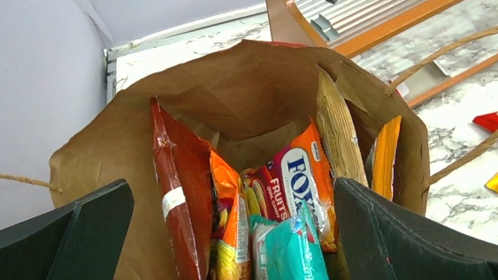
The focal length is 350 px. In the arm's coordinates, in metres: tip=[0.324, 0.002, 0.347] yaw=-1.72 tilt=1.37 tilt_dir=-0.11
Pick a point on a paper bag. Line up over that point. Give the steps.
Paper bag: at (247, 97)
Spot straight below the gripper: (271, 252)
Error right in the image ≈ -0.021 m
Error up in the image ≈ 0.163 m
Image right, in the arm's axes = (cos(yaw), sin(yaw)) = (cos(-1.72), sin(-1.72)) = (-0.149, -0.989)
Image up, in the arm's axes = (-sin(yaw), cos(yaw)) = (0.989, -0.149)
Move = error right · image right + error up · image up = -0.021 · (-0.149, -0.989) + 0.163 · (0.989, -0.149) = (0.164, -0.004) m
Goal = tip + move = (0.324, 0.002) + (0.164, -0.004) = (0.488, -0.002) m
Length of the move = √(0.164² + (-0.004)²) = 0.164 m
Already lined up (within 0.02 m)? 0.164 ≥ 0.02, so no
